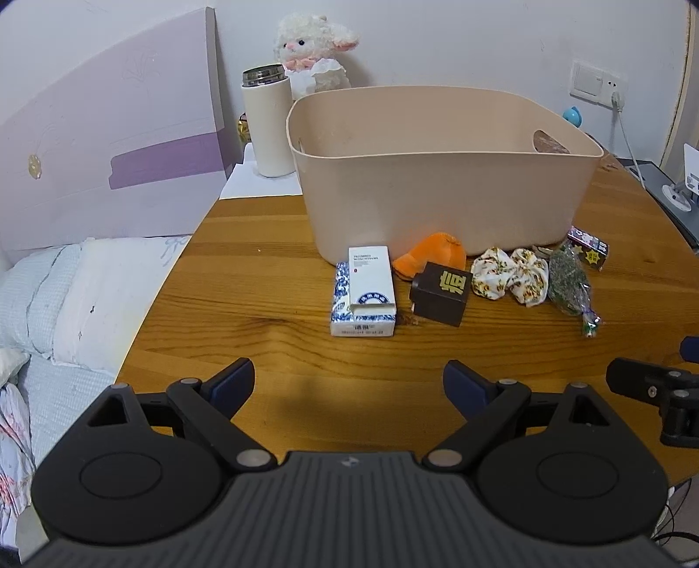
Work out whether the spot at <147, 153> or the wooden table at <271, 306> is the more distant one. Reply in plain English. Answer: The spot at <147, 153> is deeper.
Okay, the dark brown box versus the spot at <595, 115>: which one's closer to the camera? Reply in plain English. Answer: It looks like the dark brown box is nearer.
What's the distance from my viewpoint to the spot at <413, 27>? (Unit: inches) Reply in plain English. Answer: Somewhere near 19.4 inches.
How far off is the beige bin at <441, 192> from whoever took this picture? (Unit: inches) Reply in plain English. Answer: Its depth is about 8.9 inches.
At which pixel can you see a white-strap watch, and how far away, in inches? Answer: No white-strap watch in view, so I can't say.
depth from camera for the blue-and-white box at <345, 310>
(Unit: inches) Reply in plain English. Answer: Approximately 9.4 inches.
